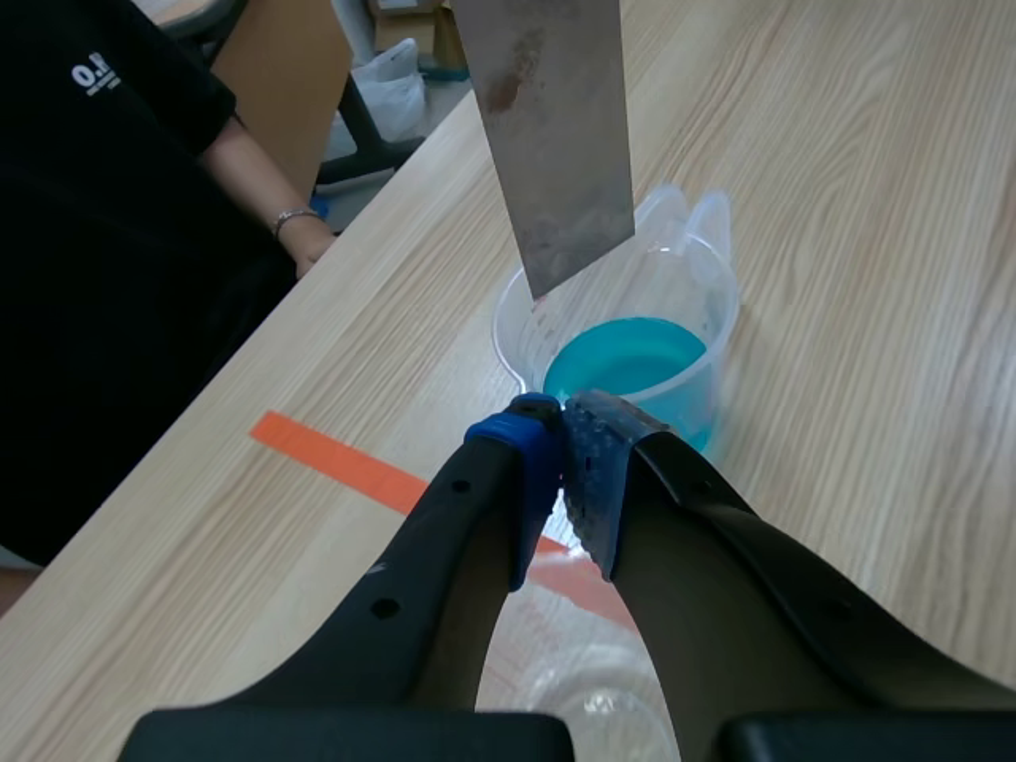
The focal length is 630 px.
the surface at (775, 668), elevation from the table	184 mm
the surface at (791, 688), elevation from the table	186 mm
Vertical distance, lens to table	262 mm
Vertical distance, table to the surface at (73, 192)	67 mm
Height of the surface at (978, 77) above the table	0 mm
